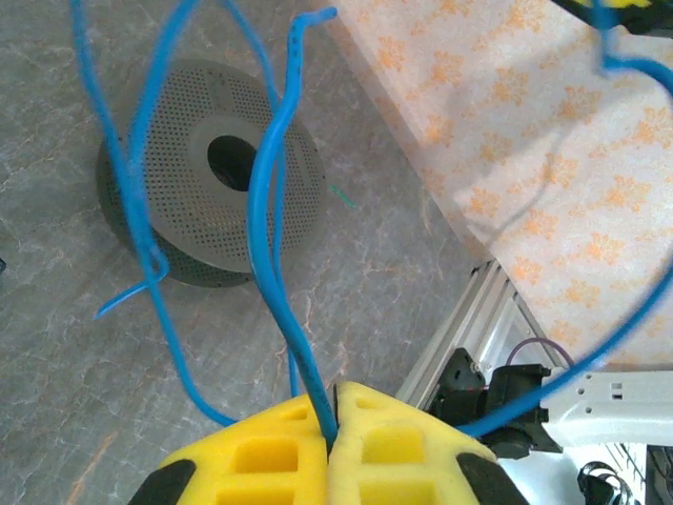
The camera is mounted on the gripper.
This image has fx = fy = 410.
**Question:** Give the 3D distance separating the spool at x=169, y=158 and pixel x=161, y=407. Answer in centimeters.
**Answer:** 19.8 centimeters

**Question:** Tell me how far into the scene the spool at x=169, y=158 sits, measured from the camera. Answer in centimeters.
**Answer:** 32.2 centimeters

**Question:** What's the distance from my viewpoint to pixel x=579, y=106? Answer in centimeters.
**Answer:** 55.2 centimeters

